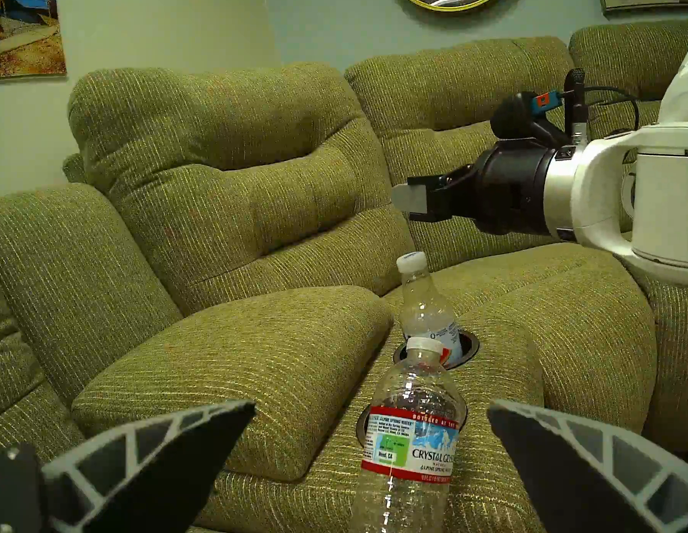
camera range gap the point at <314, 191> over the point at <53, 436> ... 51.0 centimetres
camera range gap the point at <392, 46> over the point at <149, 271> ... 89.5 centimetres
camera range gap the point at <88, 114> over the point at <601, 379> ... 15.0 centimetres
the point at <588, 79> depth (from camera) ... 103.9 centimetres
